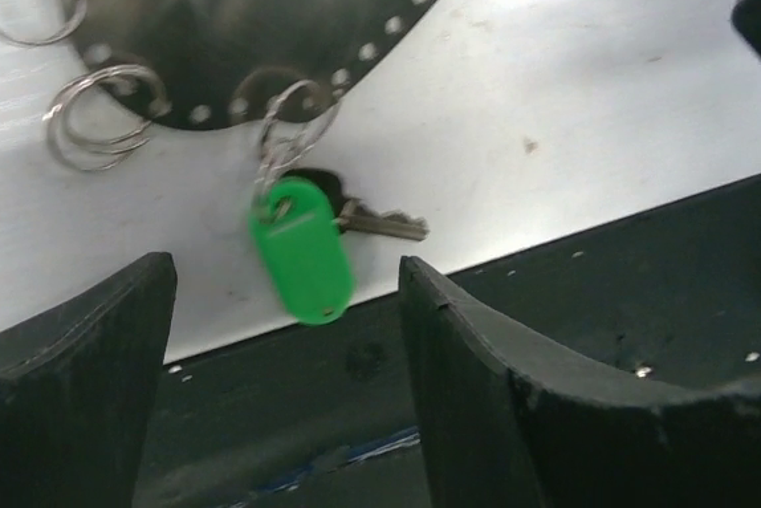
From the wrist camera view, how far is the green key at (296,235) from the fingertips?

0.4 in.

